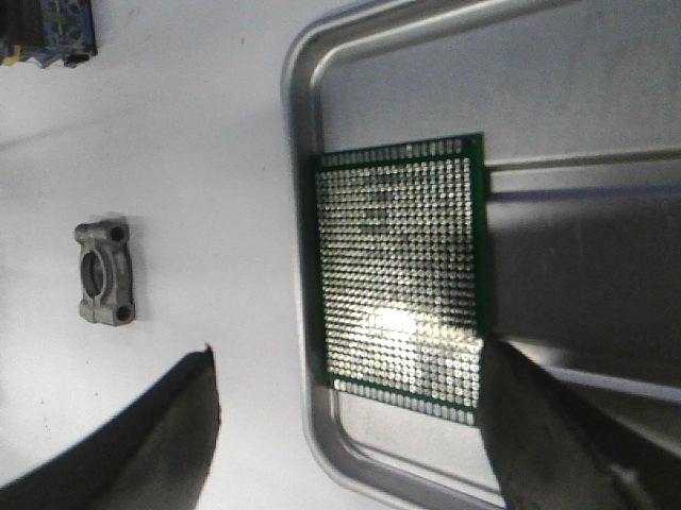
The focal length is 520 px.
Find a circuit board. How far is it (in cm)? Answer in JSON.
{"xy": [402, 223], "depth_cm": 15.2}
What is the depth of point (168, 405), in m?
0.090
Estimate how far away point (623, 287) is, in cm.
11.7
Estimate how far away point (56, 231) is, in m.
0.322
